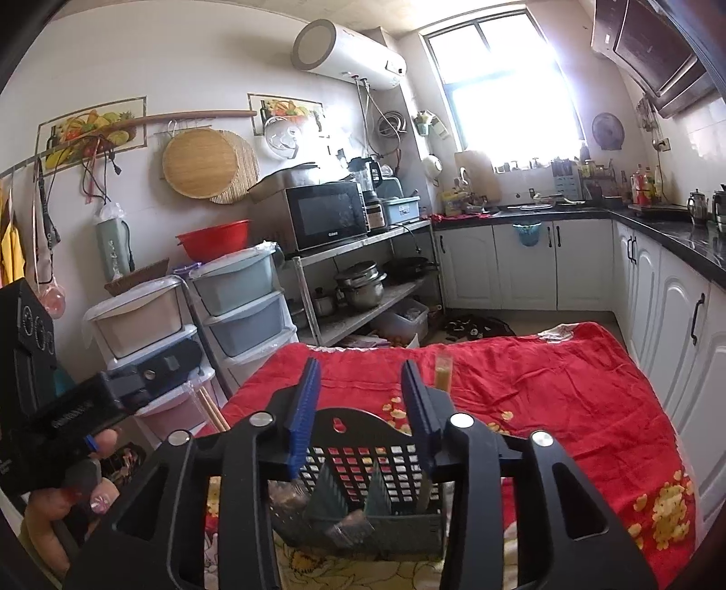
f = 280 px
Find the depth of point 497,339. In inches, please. Approximately 21 inches.
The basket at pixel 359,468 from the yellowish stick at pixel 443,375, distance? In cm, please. I'd say 13 centimeters.
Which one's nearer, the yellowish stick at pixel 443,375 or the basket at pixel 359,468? Going with the yellowish stick.
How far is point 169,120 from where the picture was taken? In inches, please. The camera is 33 inches from point 169,120.
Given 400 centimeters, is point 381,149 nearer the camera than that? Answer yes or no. Yes.
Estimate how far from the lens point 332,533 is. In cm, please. That's 18 centimeters.
